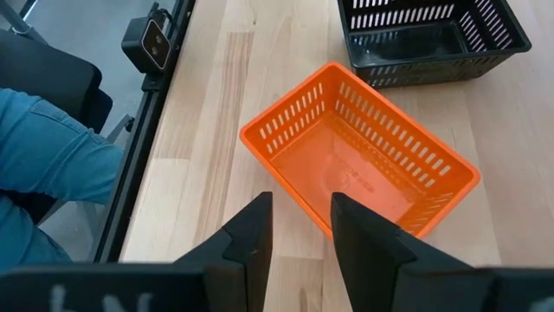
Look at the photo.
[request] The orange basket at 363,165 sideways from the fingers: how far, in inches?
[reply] Should be 3.0 inches right.
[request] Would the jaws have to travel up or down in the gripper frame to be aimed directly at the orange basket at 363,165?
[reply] Shift down.
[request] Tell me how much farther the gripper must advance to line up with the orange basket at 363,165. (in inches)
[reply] Close to 6.1 inches.
